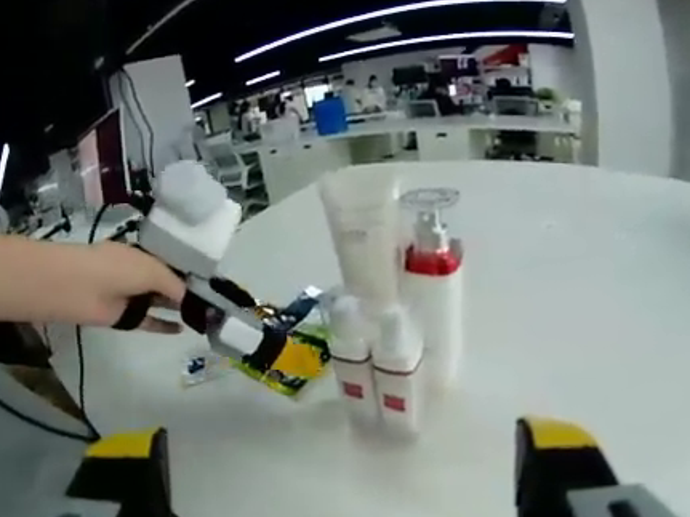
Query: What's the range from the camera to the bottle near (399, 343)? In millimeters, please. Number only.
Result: 188
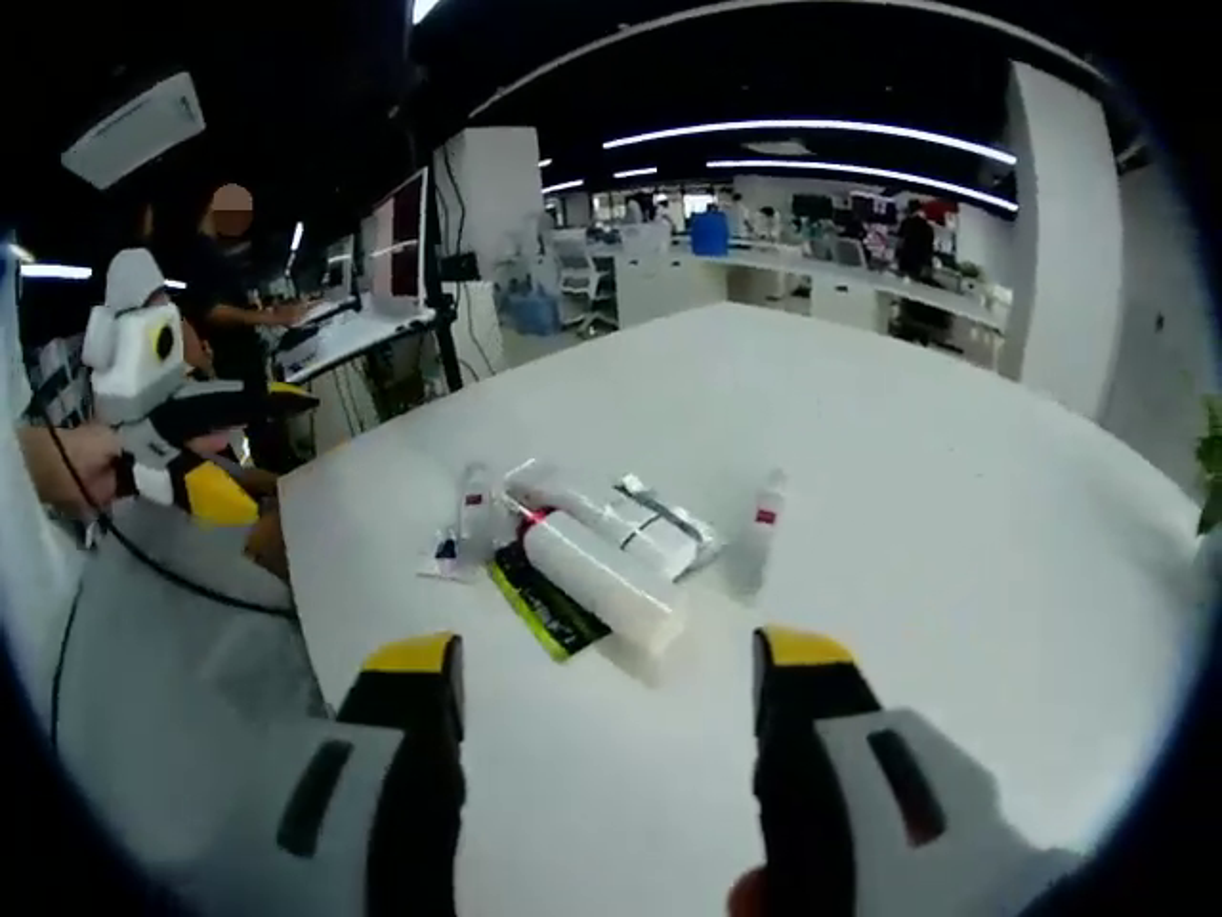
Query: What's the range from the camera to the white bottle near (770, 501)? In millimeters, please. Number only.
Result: 294
